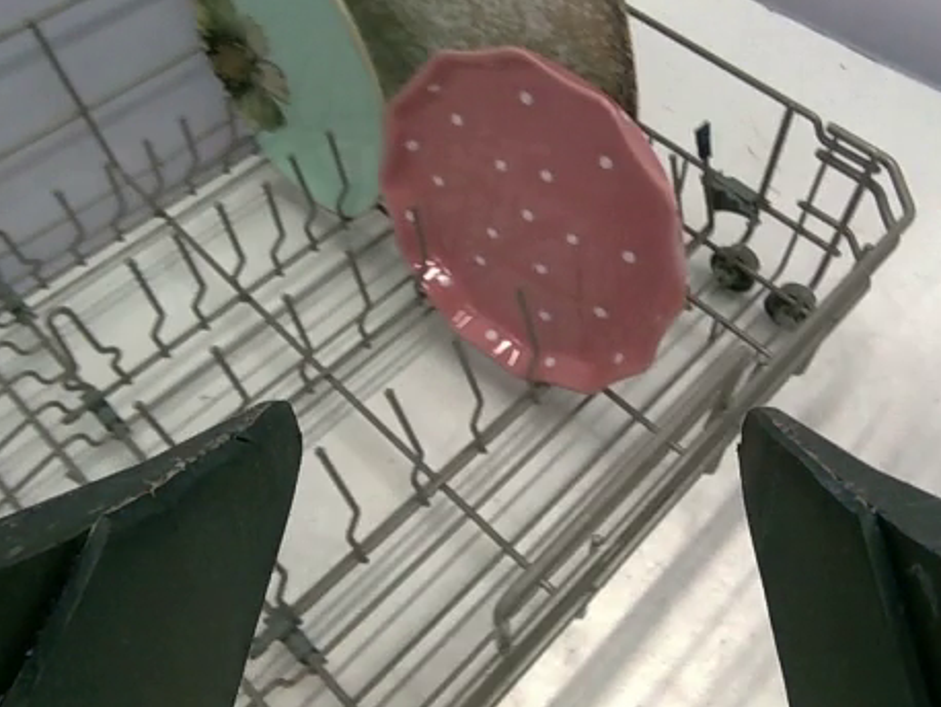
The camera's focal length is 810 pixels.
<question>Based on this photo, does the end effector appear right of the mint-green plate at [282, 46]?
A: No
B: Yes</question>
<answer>B</answer>
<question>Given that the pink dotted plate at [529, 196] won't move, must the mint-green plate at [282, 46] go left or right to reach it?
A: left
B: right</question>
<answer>B</answer>
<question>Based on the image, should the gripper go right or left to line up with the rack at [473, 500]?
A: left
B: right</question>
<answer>A</answer>
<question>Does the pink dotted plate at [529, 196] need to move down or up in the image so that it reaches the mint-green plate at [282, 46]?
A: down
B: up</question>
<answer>B</answer>
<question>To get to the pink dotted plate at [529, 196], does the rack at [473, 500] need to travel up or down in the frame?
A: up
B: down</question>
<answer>A</answer>
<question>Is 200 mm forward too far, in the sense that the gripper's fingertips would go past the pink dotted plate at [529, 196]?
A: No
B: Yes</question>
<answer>A</answer>
